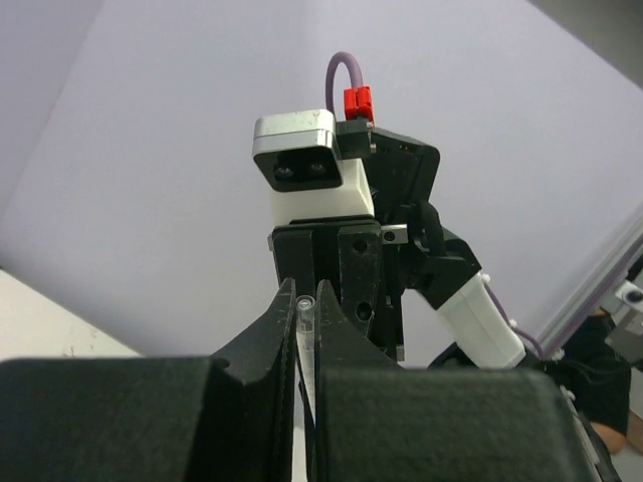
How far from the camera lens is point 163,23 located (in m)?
0.692

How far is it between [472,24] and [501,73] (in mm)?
97

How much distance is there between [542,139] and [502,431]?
78.2 cm

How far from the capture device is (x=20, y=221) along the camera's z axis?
2.556 feet

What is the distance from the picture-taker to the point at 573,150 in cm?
69.4

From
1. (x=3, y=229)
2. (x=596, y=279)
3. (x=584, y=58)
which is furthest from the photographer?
(x=3, y=229)

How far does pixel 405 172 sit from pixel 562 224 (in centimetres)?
59.3

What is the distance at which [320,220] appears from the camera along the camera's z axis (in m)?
0.222

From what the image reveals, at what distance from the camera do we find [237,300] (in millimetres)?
800

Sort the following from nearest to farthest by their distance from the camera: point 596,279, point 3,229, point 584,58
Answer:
point 584,58
point 596,279
point 3,229

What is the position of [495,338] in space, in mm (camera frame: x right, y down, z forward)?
(175, 99, 406)

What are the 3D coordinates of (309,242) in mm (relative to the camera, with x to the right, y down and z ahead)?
(-9, -1, 204)

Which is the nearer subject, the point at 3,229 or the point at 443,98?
the point at 443,98

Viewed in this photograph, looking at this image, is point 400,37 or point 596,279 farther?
point 596,279

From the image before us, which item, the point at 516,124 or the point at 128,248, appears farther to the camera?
the point at 128,248

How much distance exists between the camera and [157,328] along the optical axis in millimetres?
817

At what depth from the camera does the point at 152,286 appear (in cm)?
79.9

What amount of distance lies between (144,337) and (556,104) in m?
0.914

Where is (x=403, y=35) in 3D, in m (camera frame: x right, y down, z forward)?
(0.130, -0.359, 0.670)

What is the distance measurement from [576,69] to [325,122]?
26.96 inches

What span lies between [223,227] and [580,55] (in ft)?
2.316

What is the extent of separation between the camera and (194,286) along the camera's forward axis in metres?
0.797

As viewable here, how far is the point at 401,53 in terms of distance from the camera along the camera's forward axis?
26.62 inches
